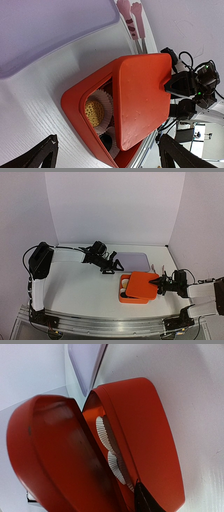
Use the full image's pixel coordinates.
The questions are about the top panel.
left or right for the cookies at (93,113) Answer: Left
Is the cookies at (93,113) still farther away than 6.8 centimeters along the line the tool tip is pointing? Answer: Yep
